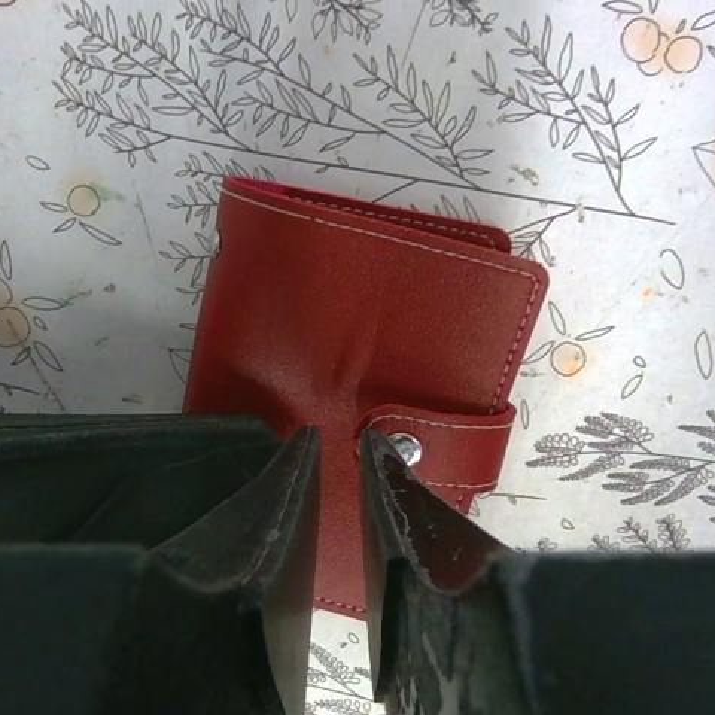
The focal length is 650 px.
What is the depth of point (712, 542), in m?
0.18
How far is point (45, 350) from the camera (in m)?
0.18
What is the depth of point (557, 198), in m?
0.16
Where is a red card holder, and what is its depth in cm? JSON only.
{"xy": [374, 301], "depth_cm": 14.8}
